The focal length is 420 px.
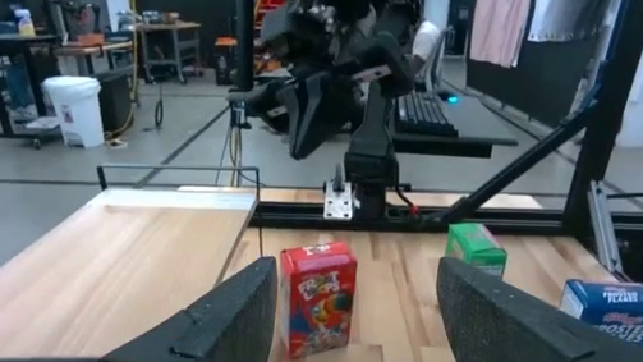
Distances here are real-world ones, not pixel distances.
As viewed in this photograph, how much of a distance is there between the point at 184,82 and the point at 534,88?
4688 millimetres

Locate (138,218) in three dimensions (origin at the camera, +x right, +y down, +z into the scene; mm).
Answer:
(-200, 41, 450)

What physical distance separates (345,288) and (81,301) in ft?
0.801

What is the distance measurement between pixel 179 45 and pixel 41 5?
214.4 cm

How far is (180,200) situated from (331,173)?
281.0 centimetres

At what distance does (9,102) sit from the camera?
4035mm

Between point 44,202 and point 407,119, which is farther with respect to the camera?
point 44,202

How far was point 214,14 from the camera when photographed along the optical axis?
5586mm

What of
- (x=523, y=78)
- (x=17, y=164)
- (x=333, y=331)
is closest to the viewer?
(x=333, y=331)

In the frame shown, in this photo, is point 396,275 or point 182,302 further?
point 396,275

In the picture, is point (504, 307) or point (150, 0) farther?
point (150, 0)

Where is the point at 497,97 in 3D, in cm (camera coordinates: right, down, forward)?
(235.2, -110.5, 557.1)

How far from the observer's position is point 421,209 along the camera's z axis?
2.537 feet

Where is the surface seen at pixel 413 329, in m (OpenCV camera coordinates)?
(0.113, 0.182, 0.499)

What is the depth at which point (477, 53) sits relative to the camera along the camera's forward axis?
6.021 meters

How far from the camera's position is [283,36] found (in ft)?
1.253

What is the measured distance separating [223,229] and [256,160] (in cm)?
310.8

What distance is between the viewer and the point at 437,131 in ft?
3.536

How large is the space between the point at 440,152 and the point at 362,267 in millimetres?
566

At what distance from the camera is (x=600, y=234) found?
2.139ft

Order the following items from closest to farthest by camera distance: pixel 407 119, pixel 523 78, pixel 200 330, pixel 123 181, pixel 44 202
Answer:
pixel 200 330 → pixel 407 119 → pixel 44 202 → pixel 123 181 → pixel 523 78

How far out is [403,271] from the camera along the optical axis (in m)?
0.615

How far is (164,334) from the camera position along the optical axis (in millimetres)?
64
